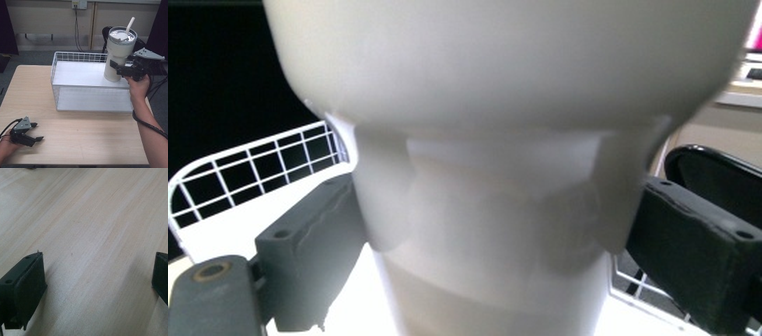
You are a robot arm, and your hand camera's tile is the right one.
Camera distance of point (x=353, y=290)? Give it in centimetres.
The depth is 19.0 cm.
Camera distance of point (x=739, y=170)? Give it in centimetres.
The depth is 47.6 cm.
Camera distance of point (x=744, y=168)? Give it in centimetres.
The depth is 47.2 cm.
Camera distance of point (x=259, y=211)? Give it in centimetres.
The depth is 26.6 cm.
